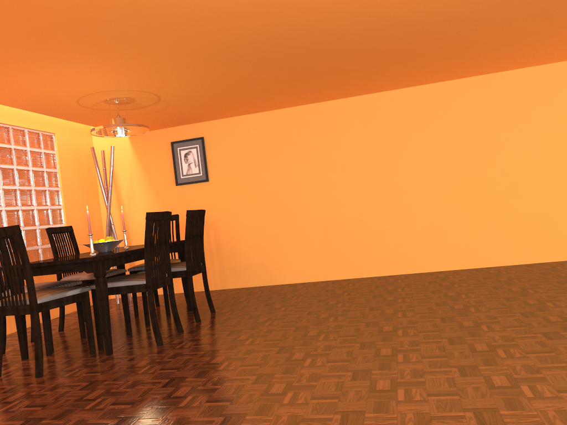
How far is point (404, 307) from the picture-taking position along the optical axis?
317 cm

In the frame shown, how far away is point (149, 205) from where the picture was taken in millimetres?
5152

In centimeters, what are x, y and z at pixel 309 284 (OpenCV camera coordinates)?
(25, 68, 462)

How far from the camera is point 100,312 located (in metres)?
2.83

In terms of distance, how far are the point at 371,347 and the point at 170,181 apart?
3.29 metres

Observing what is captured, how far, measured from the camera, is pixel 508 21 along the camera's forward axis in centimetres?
304

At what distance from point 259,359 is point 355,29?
1.92m

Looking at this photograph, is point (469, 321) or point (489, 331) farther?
point (469, 321)

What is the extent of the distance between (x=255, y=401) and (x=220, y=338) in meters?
1.10

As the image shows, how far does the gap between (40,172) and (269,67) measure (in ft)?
8.08

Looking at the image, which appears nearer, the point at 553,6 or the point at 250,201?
the point at 553,6

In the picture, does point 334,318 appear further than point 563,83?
No

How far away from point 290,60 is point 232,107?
4.27 ft

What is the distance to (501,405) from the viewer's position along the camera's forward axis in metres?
1.58

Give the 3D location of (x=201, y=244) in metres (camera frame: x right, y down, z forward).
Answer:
(-0.63, 0.24, 3.75)

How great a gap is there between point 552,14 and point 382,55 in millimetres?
1053

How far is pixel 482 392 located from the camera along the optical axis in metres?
1.70

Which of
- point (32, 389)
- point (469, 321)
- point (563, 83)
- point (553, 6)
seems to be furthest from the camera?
point (563, 83)

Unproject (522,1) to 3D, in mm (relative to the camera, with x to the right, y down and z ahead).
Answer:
(1333, -1176, 2733)

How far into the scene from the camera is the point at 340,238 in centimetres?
470

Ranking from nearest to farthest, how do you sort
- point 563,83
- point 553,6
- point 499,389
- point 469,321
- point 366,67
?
point 499,389 → point 469,321 → point 553,6 → point 366,67 → point 563,83

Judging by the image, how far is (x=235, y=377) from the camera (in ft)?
7.16

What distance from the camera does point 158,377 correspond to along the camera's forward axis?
7.57 feet
